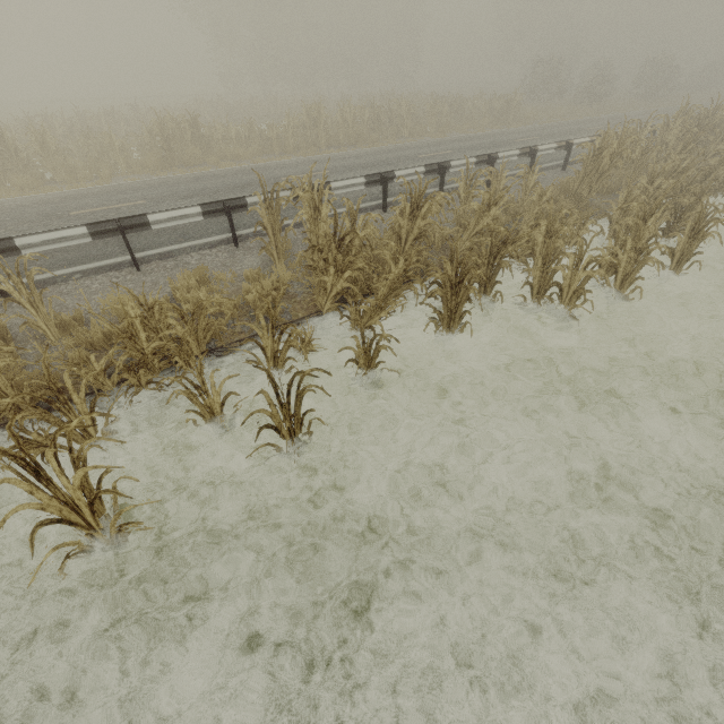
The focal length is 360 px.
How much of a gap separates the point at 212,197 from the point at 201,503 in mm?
9030

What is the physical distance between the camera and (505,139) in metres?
17.1

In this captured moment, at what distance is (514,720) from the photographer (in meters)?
2.71

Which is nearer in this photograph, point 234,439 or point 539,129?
point 234,439

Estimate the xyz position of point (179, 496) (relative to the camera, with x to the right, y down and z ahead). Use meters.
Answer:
(-2.12, 1.56, 4.21)

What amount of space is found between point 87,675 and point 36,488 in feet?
5.32

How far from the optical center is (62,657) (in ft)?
10.0

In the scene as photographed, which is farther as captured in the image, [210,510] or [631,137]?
[631,137]

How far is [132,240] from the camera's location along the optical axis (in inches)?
310

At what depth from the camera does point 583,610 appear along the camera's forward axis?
128 inches

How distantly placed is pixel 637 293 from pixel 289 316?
728 cm

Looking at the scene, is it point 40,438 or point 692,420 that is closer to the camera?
point 40,438

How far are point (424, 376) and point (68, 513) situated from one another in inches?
178

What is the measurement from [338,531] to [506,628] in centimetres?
174

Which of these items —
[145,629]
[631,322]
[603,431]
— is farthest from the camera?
[631,322]

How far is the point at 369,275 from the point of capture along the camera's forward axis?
642 cm

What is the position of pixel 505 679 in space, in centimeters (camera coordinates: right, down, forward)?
(115, 254, 290)

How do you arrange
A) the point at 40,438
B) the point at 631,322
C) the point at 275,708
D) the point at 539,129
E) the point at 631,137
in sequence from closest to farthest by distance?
the point at 275,708 → the point at 40,438 → the point at 631,322 → the point at 631,137 → the point at 539,129

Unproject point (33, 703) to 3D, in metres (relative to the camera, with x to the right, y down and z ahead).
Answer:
(-2.58, 2.67, 2.84)
